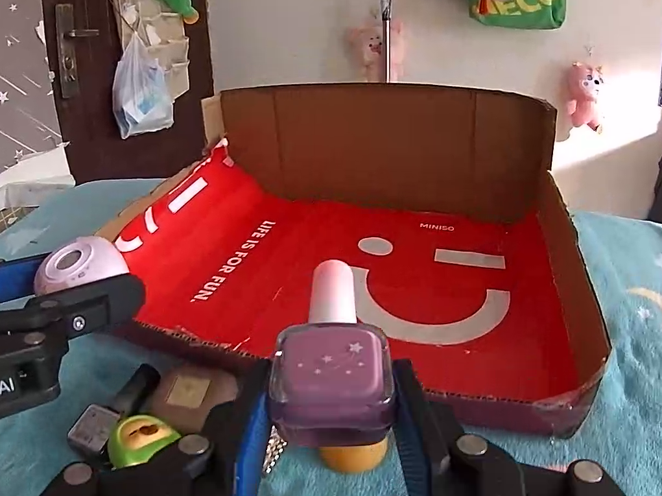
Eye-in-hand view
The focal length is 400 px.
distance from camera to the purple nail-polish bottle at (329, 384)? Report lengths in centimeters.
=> 10.5
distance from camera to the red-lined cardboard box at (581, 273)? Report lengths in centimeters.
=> 20.2
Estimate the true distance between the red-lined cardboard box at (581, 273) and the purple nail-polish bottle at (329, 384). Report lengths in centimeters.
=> 18.0
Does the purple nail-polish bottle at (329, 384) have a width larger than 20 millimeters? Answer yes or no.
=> yes
